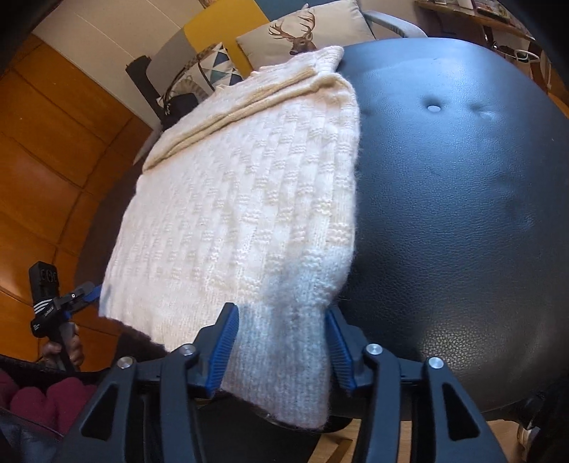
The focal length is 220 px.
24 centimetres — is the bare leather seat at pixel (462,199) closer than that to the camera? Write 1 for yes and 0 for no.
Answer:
1
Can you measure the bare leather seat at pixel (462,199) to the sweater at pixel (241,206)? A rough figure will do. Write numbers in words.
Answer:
eighteen centimetres
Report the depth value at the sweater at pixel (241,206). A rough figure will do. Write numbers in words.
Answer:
nineteen centimetres
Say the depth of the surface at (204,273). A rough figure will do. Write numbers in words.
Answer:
seventeen centimetres
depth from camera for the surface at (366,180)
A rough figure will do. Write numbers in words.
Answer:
fourteen centimetres
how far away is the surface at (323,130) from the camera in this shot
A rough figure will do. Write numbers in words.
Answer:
eighteen centimetres
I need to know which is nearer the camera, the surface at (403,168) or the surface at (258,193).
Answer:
the surface at (403,168)
